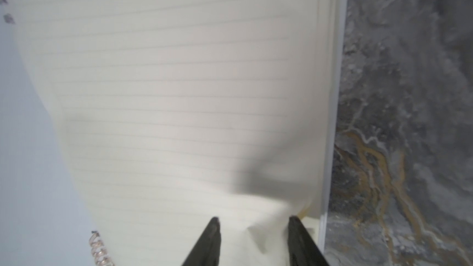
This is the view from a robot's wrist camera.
Input: The notebook near <182, 61> — how much sideways and how much up or down to line up in cm? No need to be exact.
Output: 4 centimetres left / 7 centimetres up.
Input: Would moving the gripper 7 centimetres in its pointing direction leave it still before the notebook near <182, 61>?
Output: No.
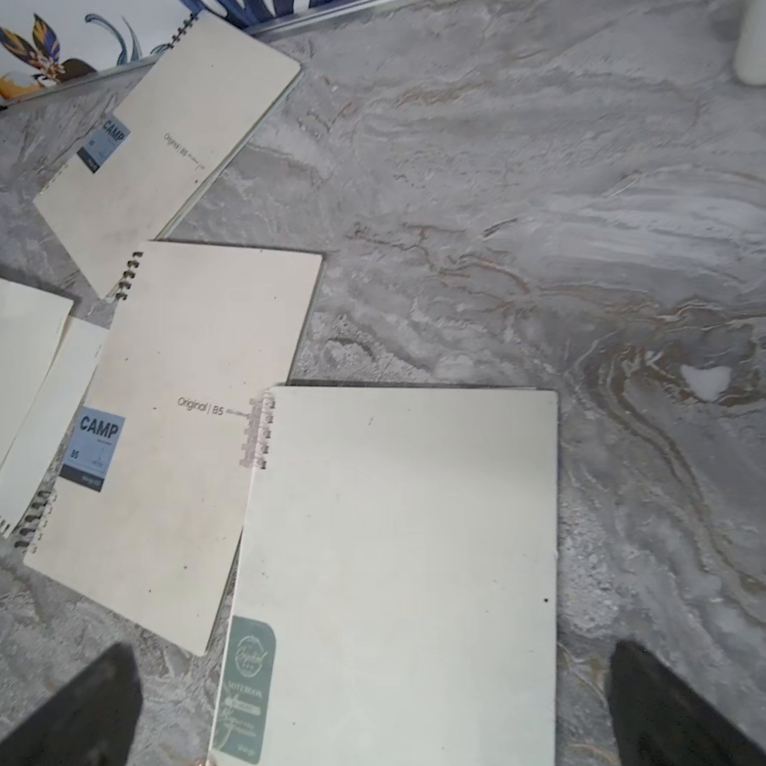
Input: The white notebook near <387, 707> — how much sideways and how much up or down to line up in cm? No need to be exact.
Output: 0 centimetres right / 16 centimetres down.
Input: Would moving the gripper 5 centimetres in its pointing direction leave it still before the white notebook near <387, 707>?
Output: Yes.
